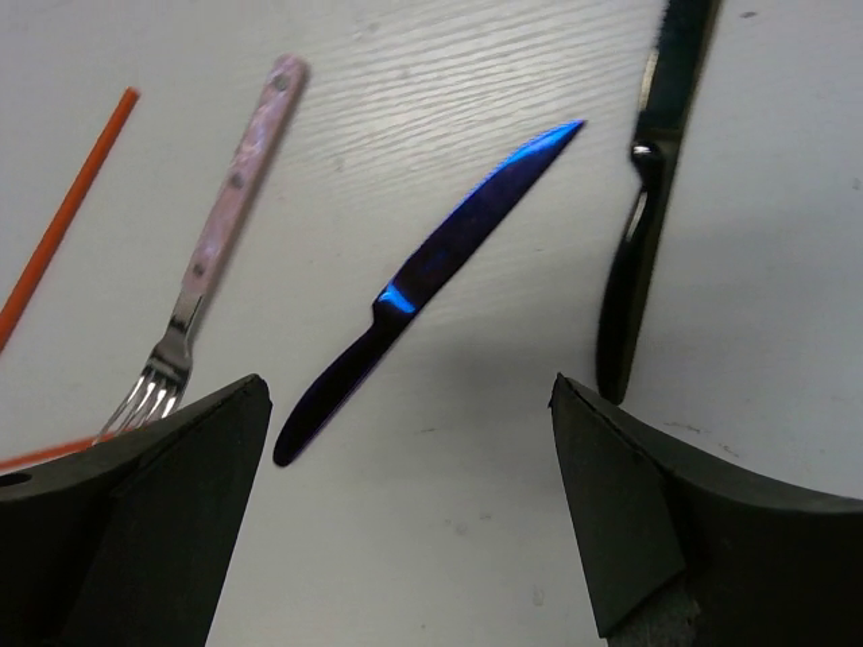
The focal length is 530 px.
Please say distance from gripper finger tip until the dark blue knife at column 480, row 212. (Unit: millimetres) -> My estimate: 100 millimetres.
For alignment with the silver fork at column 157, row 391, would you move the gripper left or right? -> Left!
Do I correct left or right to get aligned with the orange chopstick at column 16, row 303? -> Left, no doubt.
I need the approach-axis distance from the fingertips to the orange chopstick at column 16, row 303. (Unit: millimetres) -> 106 millimetres ahead.
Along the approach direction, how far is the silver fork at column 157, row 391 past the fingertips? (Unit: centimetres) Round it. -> About 7 centimetres, forward only.
